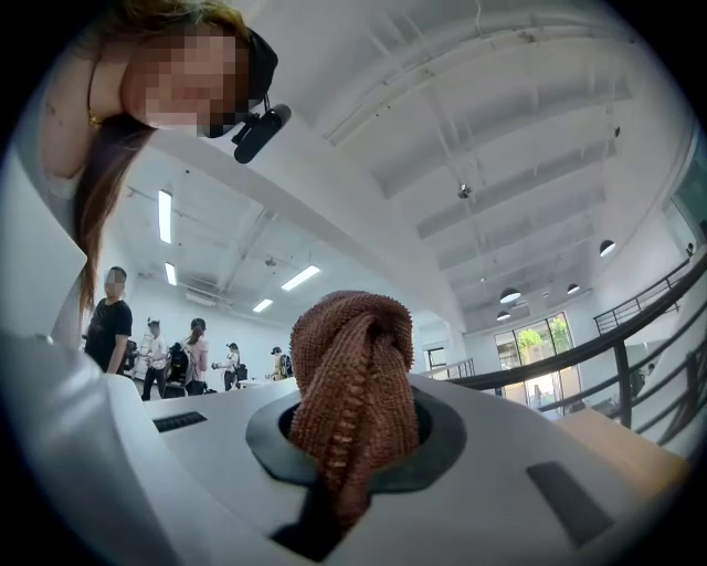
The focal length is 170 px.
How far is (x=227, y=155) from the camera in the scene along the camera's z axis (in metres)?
0.729

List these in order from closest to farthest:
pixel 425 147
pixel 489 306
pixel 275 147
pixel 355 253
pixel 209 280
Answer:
pixel 275 147
pixel 355 253
pixel 425 147
pixel 209 280
pixel 489 306

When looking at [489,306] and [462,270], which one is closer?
[462,270]

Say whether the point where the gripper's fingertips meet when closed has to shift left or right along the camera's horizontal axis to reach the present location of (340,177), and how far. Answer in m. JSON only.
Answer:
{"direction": "left", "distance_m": 0.181}

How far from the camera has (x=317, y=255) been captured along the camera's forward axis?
4.202m

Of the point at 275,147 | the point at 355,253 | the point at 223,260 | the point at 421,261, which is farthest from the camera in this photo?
the point at 223,260

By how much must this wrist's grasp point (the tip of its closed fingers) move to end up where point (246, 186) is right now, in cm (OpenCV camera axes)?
(-76.2, -73.4, 83.7)

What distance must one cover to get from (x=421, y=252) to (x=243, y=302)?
6.390 m

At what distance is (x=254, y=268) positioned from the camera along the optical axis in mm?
4410

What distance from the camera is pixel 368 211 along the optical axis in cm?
196.8

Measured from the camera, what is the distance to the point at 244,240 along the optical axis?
129.44 inches

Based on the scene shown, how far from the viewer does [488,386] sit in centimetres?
65.4

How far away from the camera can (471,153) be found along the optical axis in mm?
1966

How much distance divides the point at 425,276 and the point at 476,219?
6.173 feet

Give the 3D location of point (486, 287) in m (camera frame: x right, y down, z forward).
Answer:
(4.863, 0.149, 5.391)

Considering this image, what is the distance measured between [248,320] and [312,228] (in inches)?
258.13

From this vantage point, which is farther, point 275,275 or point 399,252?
point 275,275

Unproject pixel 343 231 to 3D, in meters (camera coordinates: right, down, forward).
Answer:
(-0.125, -0.459, 1.423)

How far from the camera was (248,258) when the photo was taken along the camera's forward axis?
12.971 ft

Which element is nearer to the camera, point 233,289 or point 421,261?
point 421,261

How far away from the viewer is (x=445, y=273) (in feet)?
15.822

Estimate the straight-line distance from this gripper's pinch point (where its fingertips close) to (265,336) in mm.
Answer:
7704

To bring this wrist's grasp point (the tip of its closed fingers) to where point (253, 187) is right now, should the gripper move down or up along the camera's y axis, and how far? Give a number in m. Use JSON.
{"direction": "up", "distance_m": 0.727}

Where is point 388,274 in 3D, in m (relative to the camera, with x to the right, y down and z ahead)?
(0.391, -0.117, 2.086)

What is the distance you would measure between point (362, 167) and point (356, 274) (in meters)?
3.130

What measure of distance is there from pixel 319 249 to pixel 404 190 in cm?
234.8

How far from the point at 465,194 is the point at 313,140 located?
6.443 feet
